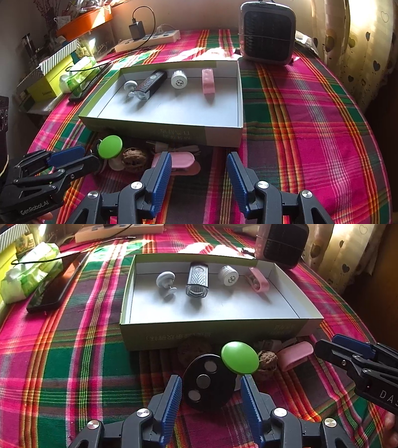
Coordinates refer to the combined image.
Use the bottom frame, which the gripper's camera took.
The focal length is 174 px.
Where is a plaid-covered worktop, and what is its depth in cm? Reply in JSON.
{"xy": [71, 369], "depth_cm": 12.4}
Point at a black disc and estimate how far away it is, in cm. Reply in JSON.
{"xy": [208, 383], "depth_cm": 12.5}
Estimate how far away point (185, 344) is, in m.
0.149
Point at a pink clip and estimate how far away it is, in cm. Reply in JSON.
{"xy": [258, 279], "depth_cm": 24.9}
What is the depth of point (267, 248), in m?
0.325
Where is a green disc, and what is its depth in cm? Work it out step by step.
Position in the image: (239, 358)
Opposite edges: (225, 343), (254, 372)
Apparent span = sqrt((254 - 225)**2 + (372 - 343)**2) = 41 px
True span ~ 3.3 cm
Distance from the camera = focal length * true span / apparent span = 174 * 3.3 / 41 = 14.0 cm
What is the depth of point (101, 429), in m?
0.061
